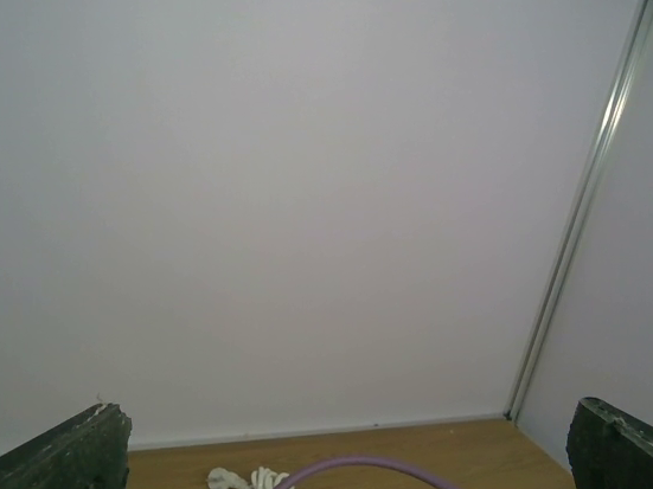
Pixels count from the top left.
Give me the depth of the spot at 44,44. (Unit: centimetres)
56.0 cm.

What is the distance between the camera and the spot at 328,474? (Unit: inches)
29.6 in.

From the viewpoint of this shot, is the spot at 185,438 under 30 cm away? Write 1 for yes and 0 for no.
0

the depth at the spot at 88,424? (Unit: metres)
0.082 m.

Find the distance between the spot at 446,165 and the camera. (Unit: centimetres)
81.5 cm.

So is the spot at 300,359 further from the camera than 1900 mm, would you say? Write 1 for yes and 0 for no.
0

